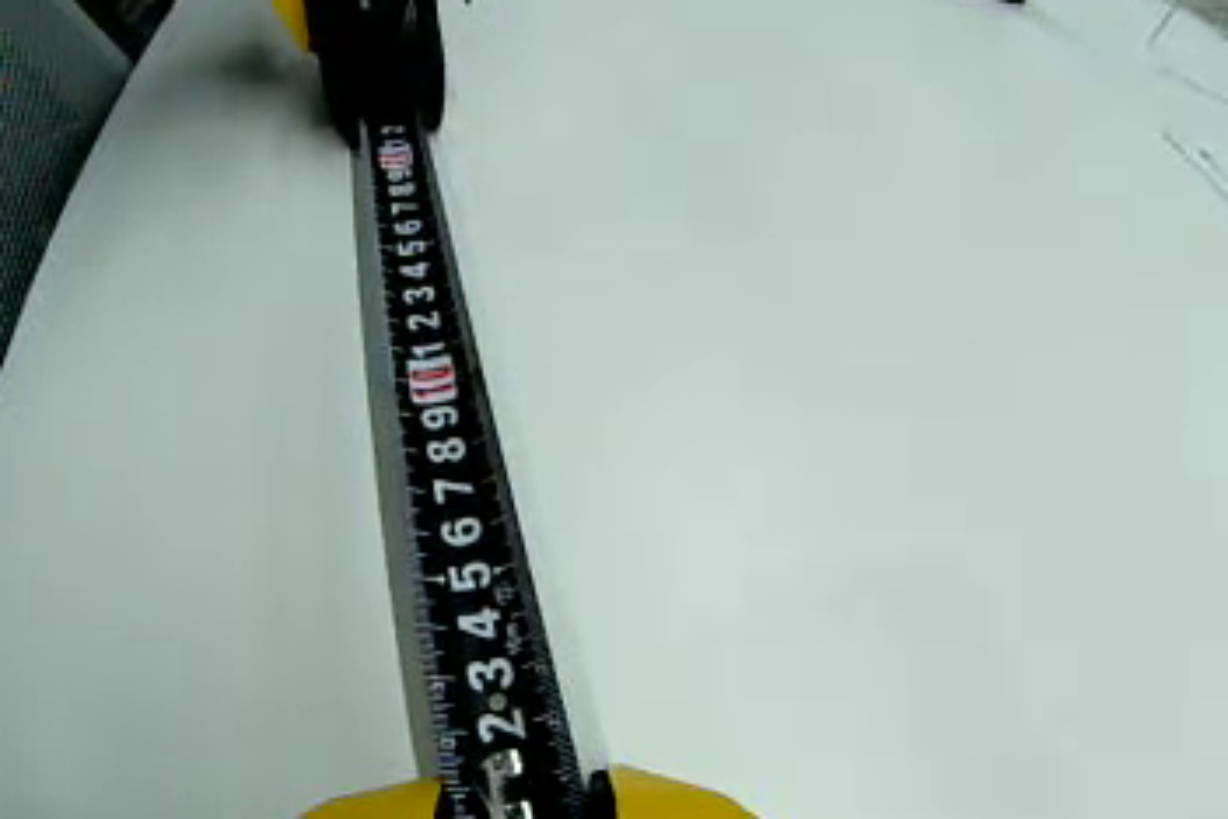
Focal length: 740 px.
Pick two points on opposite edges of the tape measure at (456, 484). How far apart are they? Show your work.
Physical size ≈ 2.6 cm
Opposite edges: (389, 501), (504, 472)
Size in pixels = √((504 - 389)² + (501 - 472)²) = 119 px
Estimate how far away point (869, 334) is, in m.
0.20
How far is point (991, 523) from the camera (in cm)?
15.7
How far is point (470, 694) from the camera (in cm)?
12.7
